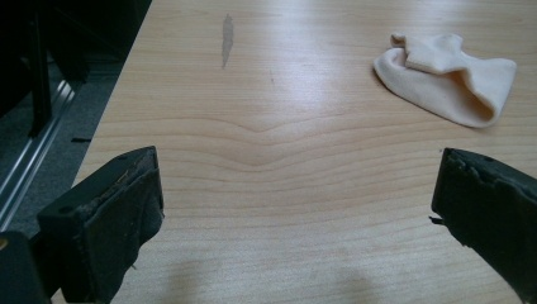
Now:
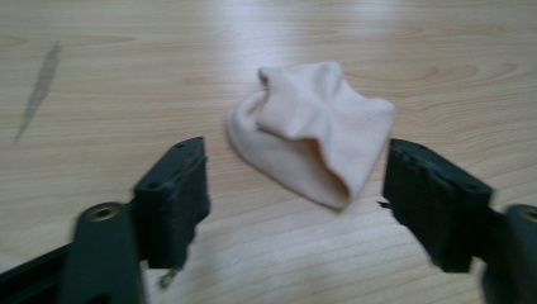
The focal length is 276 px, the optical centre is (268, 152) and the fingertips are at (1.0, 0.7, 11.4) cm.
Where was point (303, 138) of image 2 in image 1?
[451, 71]
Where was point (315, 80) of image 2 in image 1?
[440, 44]
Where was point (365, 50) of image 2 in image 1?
[470, 31]
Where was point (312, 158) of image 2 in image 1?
[454, 91]
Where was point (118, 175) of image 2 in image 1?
[300, 93]
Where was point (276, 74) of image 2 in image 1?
[408, 36]
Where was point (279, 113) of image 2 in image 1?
[424, 56]
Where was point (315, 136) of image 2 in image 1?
[465, 67]
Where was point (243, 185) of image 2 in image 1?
[397, 108]
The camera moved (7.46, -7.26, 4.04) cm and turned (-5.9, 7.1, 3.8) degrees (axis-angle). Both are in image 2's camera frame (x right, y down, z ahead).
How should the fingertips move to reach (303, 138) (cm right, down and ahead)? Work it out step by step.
Match in image 1: (451, 71)
Lens distortion: small
Without the rotation = (451, 71) rotated by (5.9, -7.1, -3.8) degrees = (405, 35)
Shift in y = 35 - 138 = -103 px
Pixels from centre = 35 - 152 = -117 px
Depth = (focal length × move down - pixels from centre × move ahead) / shift = (276 × (-7.26) - (-117) × 4.04) / (-103) = (-2003.76 - (-472.68)) / (-103) = -1531.08 / (-103) = 14.9 cm
Right of the camera = (x - centre x) × depth / focal length = (303 - 268) × 14.9 / 276 = 1.9 cm
Down from the camera = (y - centre y) × depth / focal length = (138 - 152) × 14.9 / 276 = -0.8 cm
Offset = (right, down, depth) - fingertips = (1.9, -0.8, 14.9) - (1.0, 0.7, 11.4) = (0.9, -1.5, 3.5) cm
Would the fingertips close on that exact spot? no
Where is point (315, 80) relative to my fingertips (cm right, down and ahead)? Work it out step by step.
Match in image 1: (440, 44)
Lens distortion: small
Without the rotation = (440, 44) rotated by (5.9, -7.1, -3.8) degrees = (394, 8)
Shift in x = 394 - 315 = 79 px
Pixels from centre = 394 - 268 = 126 px
Depth = (focal length × move right - pixels from centre × move ahead) / shift = (276 × 7.46 - 126 × 4.04) / 79 = (2058.96 - 509.04) / 79 = 1549.92 / 79 = 19.6 cm
Right of the camera = (x - centre x) × depth / focal length = (315 - 268) × 19.6 / 276 = 3.3 cm
Down from the camera = (y - centre y) × depth / focal length = (80 - 152) × 19.6 / 276 = -5.1 cm
Offset = (right, down, depth) - fingertips = (3.3, -5.1, 19.6) - (1.0, 0.7, 11.4) = (2.3, -5.8, 8.2) cm
Would the fingertips close on that exact spot? no
